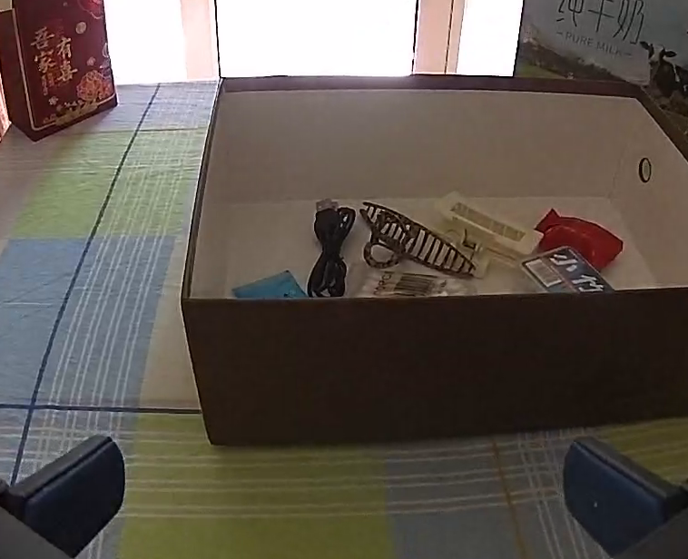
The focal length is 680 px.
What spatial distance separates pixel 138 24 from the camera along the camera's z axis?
2060mm

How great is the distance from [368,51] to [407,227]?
1713mm

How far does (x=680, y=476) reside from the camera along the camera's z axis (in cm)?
36.9

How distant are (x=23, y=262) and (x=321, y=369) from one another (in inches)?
11.62

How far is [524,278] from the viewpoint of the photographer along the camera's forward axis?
466 mm

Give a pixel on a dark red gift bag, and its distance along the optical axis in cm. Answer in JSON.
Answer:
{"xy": [59, 61], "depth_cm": 59.3}

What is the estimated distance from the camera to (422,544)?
33.9cm

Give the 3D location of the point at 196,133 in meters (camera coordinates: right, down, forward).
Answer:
(-0.145, -0.143, 0.644)

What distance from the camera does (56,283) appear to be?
1.568 ft

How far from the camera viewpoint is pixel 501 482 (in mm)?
369

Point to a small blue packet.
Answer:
(277, 285)

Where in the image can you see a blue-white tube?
(567, 276)

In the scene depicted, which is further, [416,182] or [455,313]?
[416,182]

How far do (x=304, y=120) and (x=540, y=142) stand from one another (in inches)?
7.61

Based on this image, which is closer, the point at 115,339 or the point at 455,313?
the point at 455,313

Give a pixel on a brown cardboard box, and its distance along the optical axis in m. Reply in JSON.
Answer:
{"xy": [449, 378], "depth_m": 0.349}

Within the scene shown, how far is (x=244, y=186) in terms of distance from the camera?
54.3 centimetres

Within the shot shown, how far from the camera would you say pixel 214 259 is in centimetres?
42.5

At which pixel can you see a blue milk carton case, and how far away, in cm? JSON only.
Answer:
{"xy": [653, 29], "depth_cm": 59.3}

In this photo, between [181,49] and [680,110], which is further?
[181,49]

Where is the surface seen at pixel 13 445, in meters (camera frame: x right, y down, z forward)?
(-0.202, 0.101, 0.370)

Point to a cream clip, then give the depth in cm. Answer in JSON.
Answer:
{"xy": [490, 230], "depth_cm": 50.2}

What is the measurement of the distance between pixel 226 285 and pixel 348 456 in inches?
6.43
